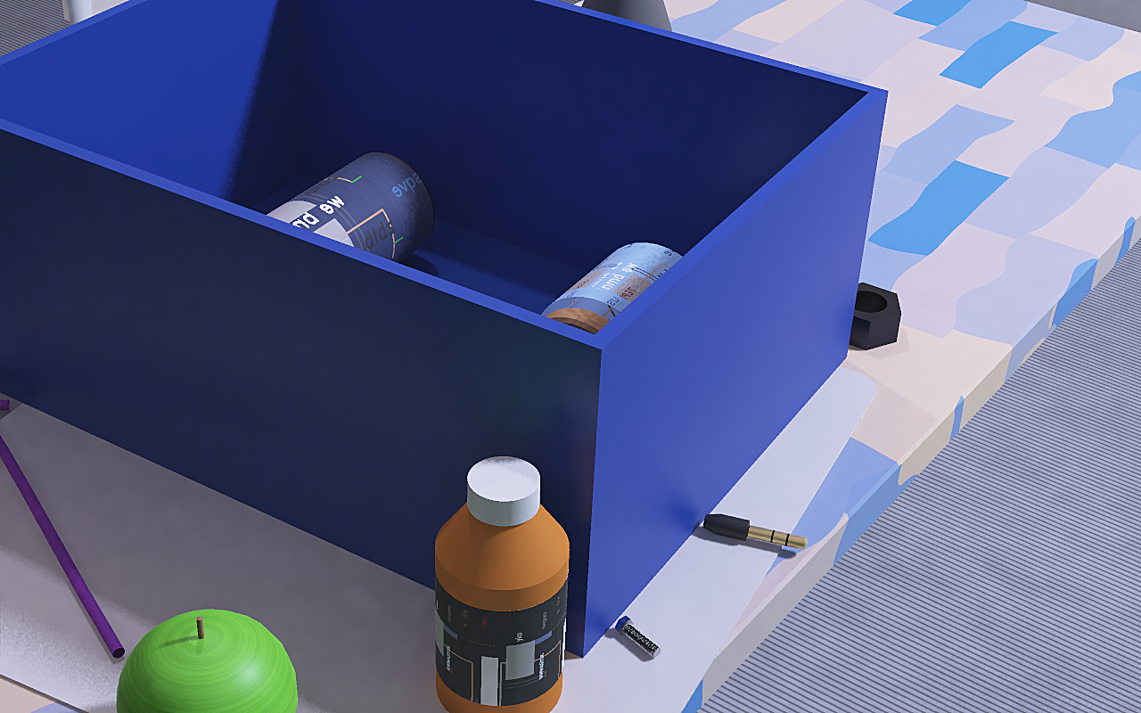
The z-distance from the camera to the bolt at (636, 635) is 0.791 m.
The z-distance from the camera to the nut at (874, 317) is 1.003 m.
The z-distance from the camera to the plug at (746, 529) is 0.853 m.
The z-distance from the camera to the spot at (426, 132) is 1.081 m.
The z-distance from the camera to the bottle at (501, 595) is 0.702 m.
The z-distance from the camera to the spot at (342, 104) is 1.108 m.
